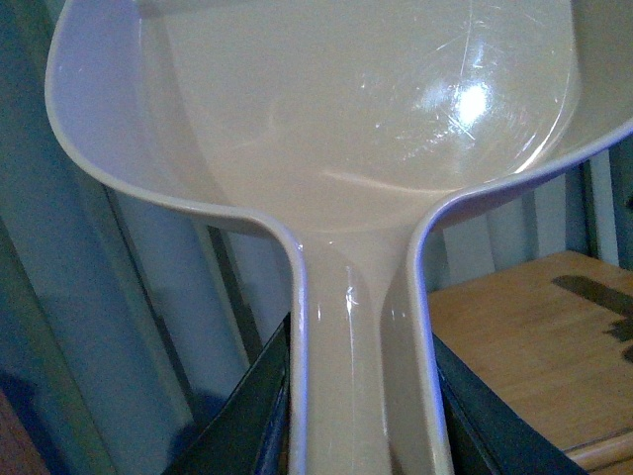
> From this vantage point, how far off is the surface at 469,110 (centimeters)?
Roughly 15.9 centimeters from the viewpoint.
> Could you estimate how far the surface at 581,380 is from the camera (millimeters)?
About 452 millimeters from the camera.
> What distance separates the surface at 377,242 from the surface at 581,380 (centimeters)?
Just about 48.2 centimeters.
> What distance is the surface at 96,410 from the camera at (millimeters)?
Maybe 702 millimeters.
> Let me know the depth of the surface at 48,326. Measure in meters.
It's about 0.654 meters away.
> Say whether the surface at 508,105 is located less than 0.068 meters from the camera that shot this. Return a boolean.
False
